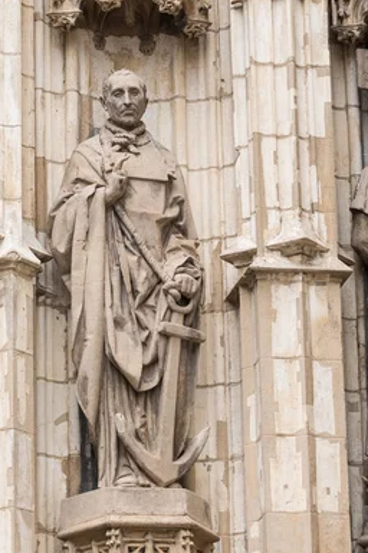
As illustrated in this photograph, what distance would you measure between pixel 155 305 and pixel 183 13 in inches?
81.7

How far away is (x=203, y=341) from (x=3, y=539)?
5.94ft

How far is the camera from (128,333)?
50.8ft

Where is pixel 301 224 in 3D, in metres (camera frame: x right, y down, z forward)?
(0.71, -0.31, 15.70)

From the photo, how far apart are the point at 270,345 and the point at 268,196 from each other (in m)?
0.96

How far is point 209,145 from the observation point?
53.9 feet

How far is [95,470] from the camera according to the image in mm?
15664

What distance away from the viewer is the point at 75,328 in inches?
612

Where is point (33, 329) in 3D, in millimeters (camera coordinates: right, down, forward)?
(-903, 320, 15568)

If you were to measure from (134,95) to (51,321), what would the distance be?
149 centimetres

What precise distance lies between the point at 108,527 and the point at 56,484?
25.5 inches

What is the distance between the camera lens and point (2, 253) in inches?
607

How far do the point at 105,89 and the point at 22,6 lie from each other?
740mm

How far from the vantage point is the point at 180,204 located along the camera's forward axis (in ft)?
52.3

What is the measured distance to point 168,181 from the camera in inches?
627

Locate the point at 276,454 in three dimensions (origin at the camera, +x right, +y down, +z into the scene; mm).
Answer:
(547, 1051, 15266)

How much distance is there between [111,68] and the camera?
54.9ft

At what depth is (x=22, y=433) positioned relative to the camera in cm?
1519
